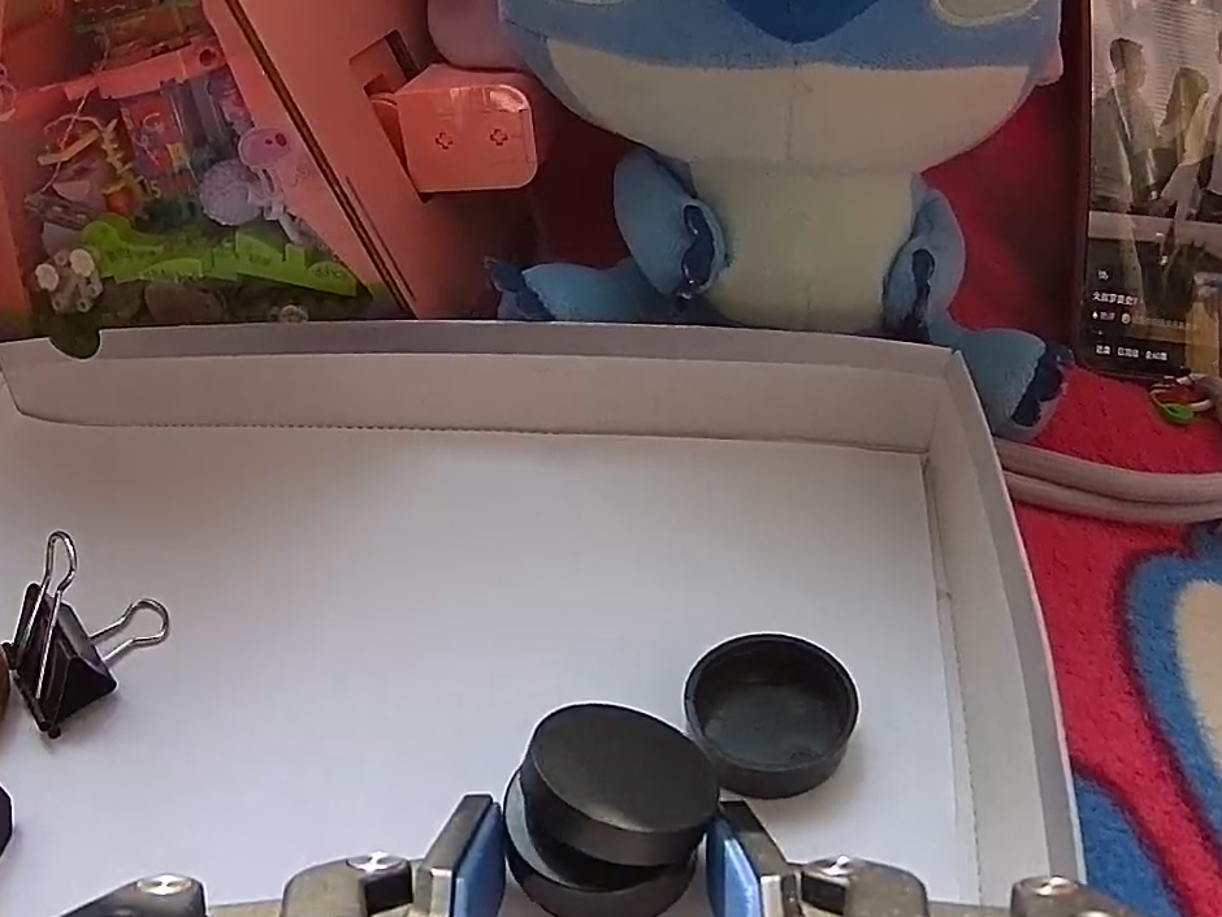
What's bigger in reality, the phone near (x=1175, y=212) or the black round cap near (x=771, y=705)?
Answer: phone
Which way sideways should the phone near (x=1175, y=212) move so that it sits halfway across the photo horizontally?
Answer: left
In the picture, would the black binder clip near (x=56, y=658) be moved right or left to get to the phone near (x=1175, y=212)?
Answer: right
which way does the phone near (x=1175, y=212) move in the image to get to the black round cap near (x=771, y=705), up or down?
Answer: down
Which way in the image, up or down, should the robot move the black binder clip near (x=56, y=658) to put it at the phone near (x=1175, y=212)?
Answer: up
From the camera's view, to reach the black round cap near (x=771, y=705), which way must the phone near (x=1175, y=212) travel horizontally?
Answer: left
